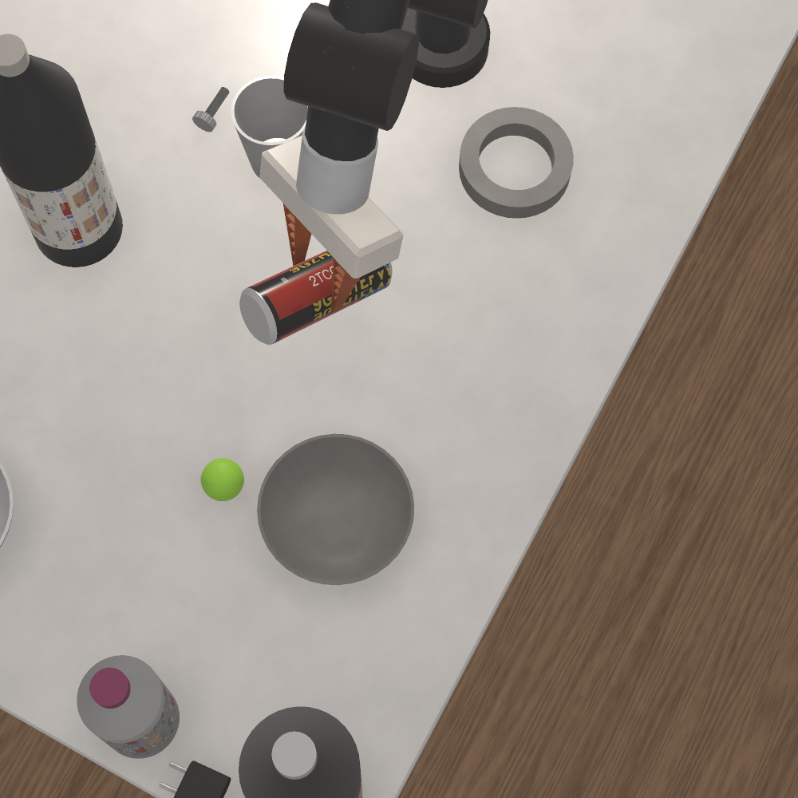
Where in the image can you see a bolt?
[207,116]

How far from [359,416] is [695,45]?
0.544m

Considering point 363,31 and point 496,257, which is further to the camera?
point 496,257

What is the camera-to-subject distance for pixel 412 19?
1.537m

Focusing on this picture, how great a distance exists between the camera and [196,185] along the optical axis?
1.506m

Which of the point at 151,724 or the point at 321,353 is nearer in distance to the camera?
the point at 151,724

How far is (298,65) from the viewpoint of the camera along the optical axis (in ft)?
3.569

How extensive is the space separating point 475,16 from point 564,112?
0.536ft

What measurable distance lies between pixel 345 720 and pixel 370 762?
42 mm

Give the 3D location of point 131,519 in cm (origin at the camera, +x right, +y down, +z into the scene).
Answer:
(-24.8, 11.2, 138.3)

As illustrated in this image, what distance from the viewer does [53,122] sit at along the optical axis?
1.249m

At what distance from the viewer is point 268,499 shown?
136.5 cm

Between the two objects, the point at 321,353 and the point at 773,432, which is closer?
the point at 321,353

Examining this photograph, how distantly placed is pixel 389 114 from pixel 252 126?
1.353 ft

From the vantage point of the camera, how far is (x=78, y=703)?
1204mm

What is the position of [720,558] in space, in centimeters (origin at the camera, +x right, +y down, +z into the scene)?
(44.6, 22.1, 207.4)

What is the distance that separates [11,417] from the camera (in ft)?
4.646

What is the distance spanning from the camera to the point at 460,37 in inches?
59.26
